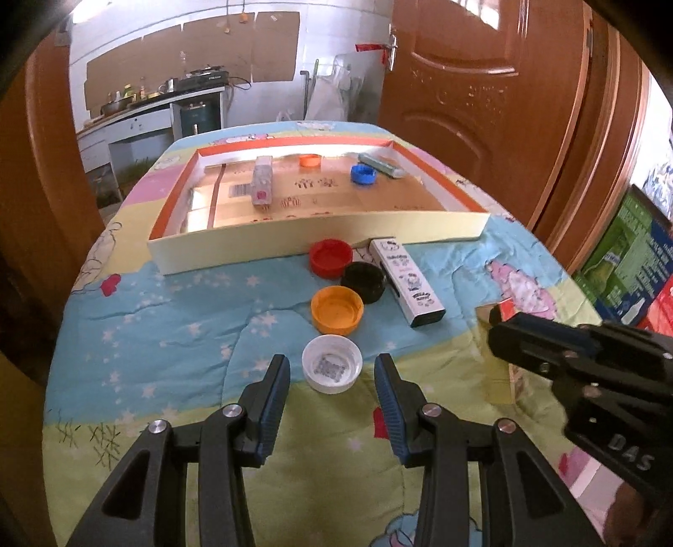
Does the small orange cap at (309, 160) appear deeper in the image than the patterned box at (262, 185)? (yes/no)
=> Yes
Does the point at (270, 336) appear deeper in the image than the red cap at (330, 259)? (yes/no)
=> No
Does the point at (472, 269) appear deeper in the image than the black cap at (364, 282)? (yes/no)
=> Yes
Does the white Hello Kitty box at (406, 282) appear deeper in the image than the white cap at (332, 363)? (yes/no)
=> Yes
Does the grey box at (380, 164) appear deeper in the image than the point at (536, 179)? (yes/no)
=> No
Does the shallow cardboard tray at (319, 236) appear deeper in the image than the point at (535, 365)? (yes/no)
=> Yes
